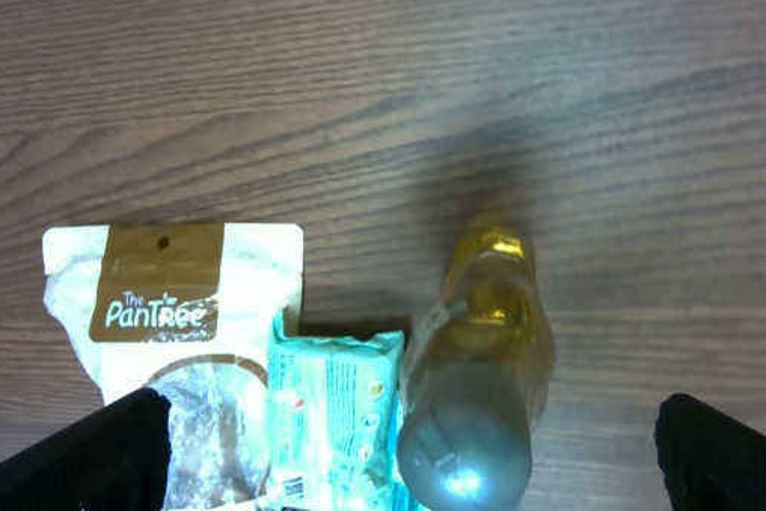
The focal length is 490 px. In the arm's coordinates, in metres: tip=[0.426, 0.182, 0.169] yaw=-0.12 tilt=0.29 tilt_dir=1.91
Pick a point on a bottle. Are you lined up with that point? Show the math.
Bottle: pixel (469, 449)
Where the gripper would land: (437, 362)
Error right in the image ≈ 0.009 m
Error up in the image ≈ -0.012 m
Image right, in the arm's axes = (cos(yaw), sin(yaw)) = (cos(-0.12), sin(-0.12)) = (0.993, -0.120)
Image up, in the arm's axes = (-sin(yaw), cos(yaw)) = (0.120, 0.993)
Move = error right · image right + error up · image up = 0.009 · (0.993, -0.120) + (-0.012) · (0.120, 0.993) = (0.007, -0.013) m
Target = tip + move = (0.426, 0.182) + (0.007, -0.013) = (0.433, 0.169) m
Distance to move = √(0.007² + (-0.013)²) = 0.015 m
Lined up (within 0.02 m)? 0.015 < 0.02, so yes
